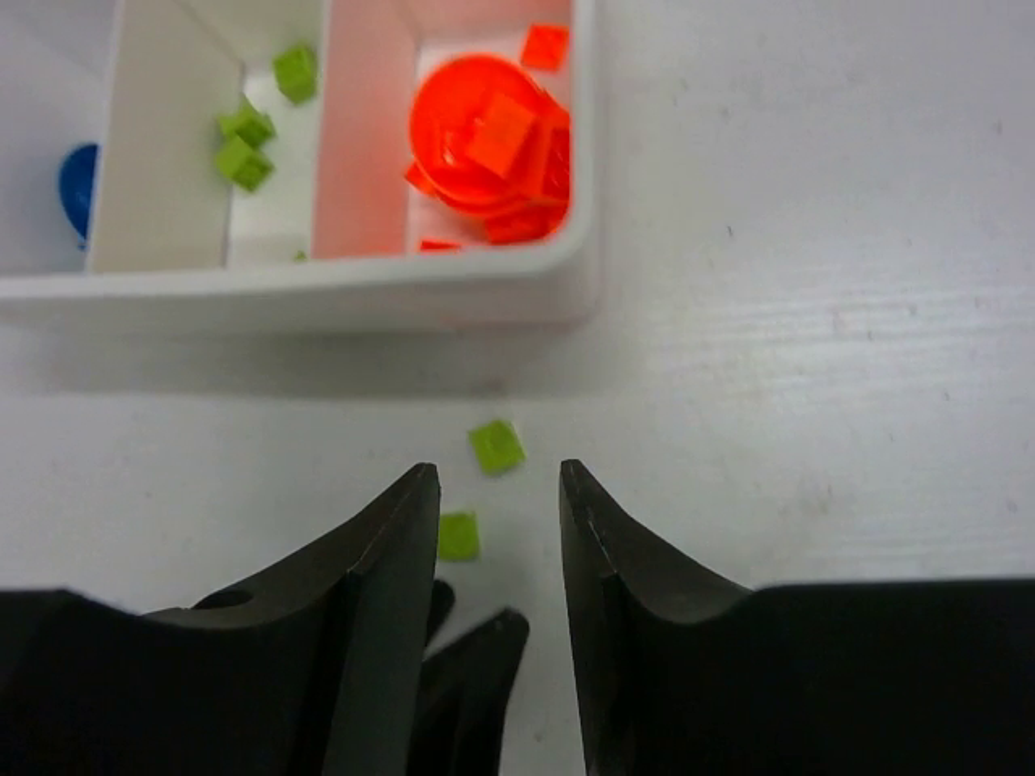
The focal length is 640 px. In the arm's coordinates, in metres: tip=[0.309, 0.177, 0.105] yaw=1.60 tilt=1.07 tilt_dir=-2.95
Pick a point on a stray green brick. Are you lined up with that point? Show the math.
Stray green brick: pixel (497, 445)
Spot straight below the gripper: (578, 485)
Error right in the picture ≈ -0.027 m
Error up in the picture ≈ 0.014 m
Picture right, in the arm's axes = (cos(yaw), sin(yaw)) = (cos(1.60), sin(1.60)) = (-0.029, 1.000)
Picture up, in the arm's axes = (-sin(yaw), cos(yaw)) = (-1.000, -0.029)
Move = error right · picture right + error up · picture up = -0.027 · (-0.029, 1.000) + 0.014 · (-1.000, -0.029) = (-0.013, -0.027) m
Goal = tip + move = (0.309, 0.177) + (-0.013, -0.027) = (0.296, 0.150) m
Length of the move = √((-0.013)² + (-0.027)²) = 0.030 m
Lined up (within 0.02 m)? 0.030 ≥ 0.02, so no
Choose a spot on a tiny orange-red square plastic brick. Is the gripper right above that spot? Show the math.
Tiny orange-red square plastic brick: pixel (505, 128)
Spot straight below the gripper: (578, 485)
Error right in the picture ≈ -0.011 m
Error up in the picture ≈ 0.112 m
Picture right, in the arm's axes = (cos(yaw), sin(yaw)) = (cos(1.60), sin(1.60)) = (-0.029, 1.000)
Picture up, in the arm's axes = (-sin(yaw), cos(yaw)) = (-1.000, -0.029)
Move = error right · picture right + error up · picture up = -0.011 · (-0.029, 1.000) + 0.112 · (-1.000, -0.029) = (-0.112, -0.014) m
Goal = tip + move = (0.309, 0.177) + (-0.112, -0.014) = (0.197, 0.163) m
Length of the move = √((-0.112)² + (-0.014)²) = 0.113 m
Lined up (within 0.02 m)? 0.113 ≥ 0.02, so no
